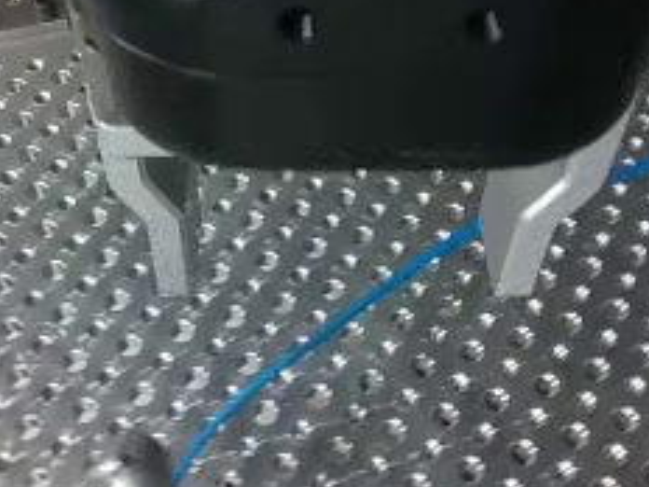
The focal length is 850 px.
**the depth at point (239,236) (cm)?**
33.9 cm.

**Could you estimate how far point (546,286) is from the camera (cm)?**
33.5 cm.

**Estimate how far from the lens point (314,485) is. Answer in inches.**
11.3 in.

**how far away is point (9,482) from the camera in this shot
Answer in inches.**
11.1 in.

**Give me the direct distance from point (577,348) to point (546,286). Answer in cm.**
2.7 cm.

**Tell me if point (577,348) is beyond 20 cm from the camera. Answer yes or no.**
Yes.

